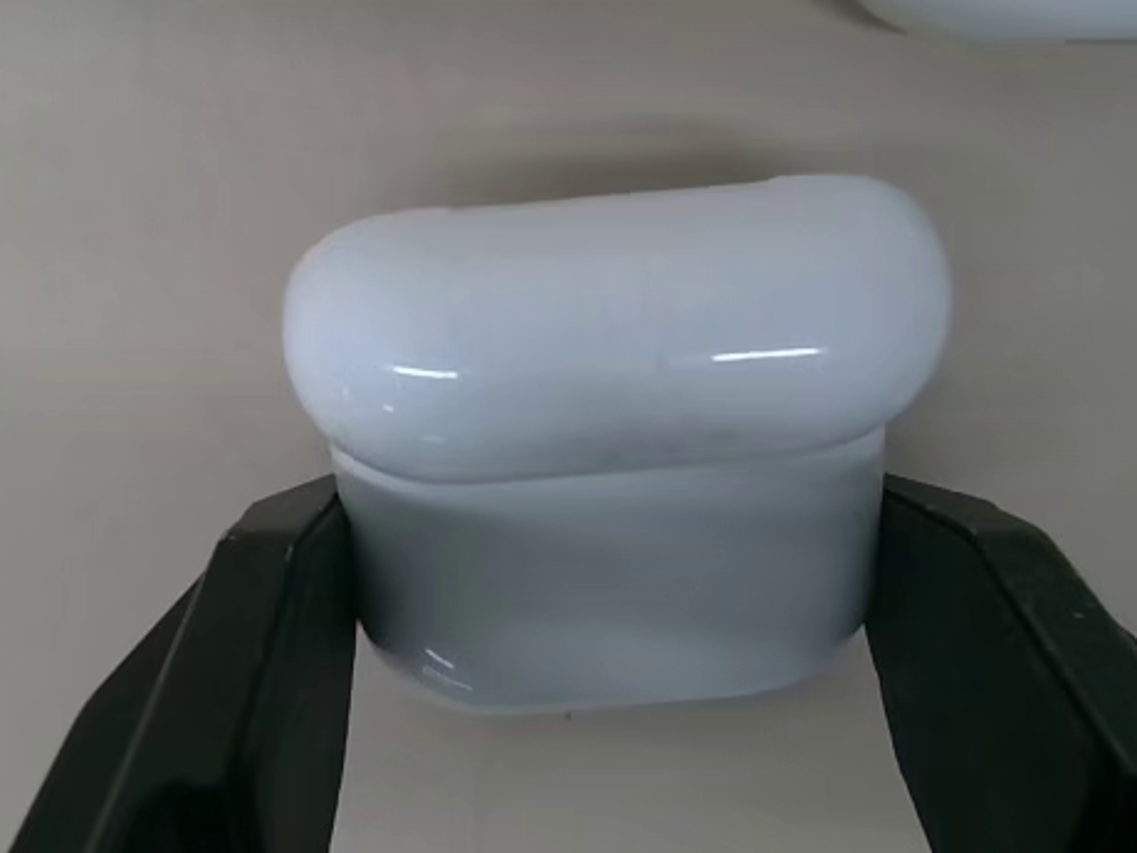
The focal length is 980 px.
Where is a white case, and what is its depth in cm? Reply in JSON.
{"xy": [616, 466], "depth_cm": 7.9}
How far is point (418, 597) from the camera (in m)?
0.087
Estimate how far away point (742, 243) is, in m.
0.075
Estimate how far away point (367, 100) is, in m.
0.090
